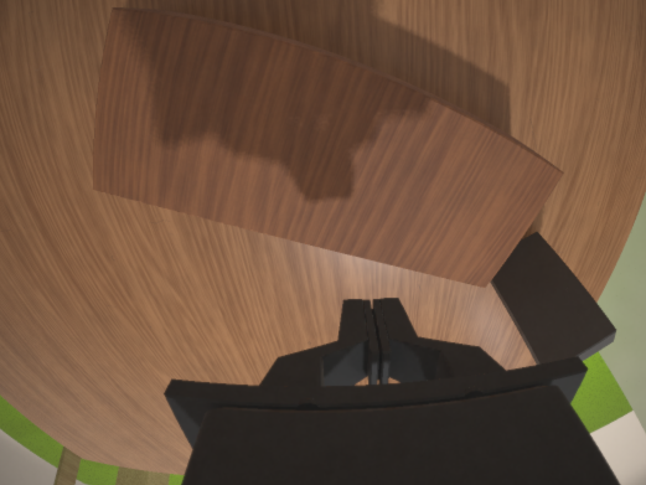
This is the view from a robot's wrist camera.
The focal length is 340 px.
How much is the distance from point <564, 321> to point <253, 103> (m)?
about 0.199 m

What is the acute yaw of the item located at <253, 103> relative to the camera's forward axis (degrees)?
about 66 deg

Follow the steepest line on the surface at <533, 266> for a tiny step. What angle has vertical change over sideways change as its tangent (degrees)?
about 90 deg

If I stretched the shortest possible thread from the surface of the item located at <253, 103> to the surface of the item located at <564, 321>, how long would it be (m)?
about 0.038 m

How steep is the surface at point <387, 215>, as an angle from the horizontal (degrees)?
about 0 deg

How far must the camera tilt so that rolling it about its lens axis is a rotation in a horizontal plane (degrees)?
about 36 deg

